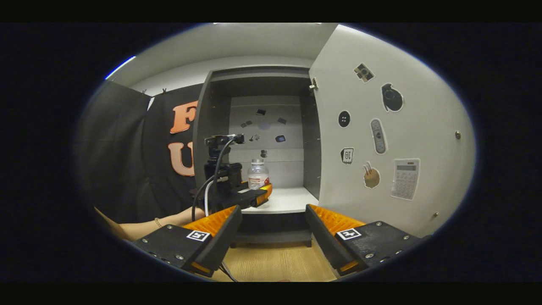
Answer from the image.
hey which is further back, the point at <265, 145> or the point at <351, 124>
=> the point at <265, 145>
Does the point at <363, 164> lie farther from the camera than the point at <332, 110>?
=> no
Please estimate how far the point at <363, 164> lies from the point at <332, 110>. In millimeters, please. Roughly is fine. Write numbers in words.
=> one hundred sixty-six millimetres
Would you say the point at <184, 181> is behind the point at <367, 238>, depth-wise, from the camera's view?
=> yes
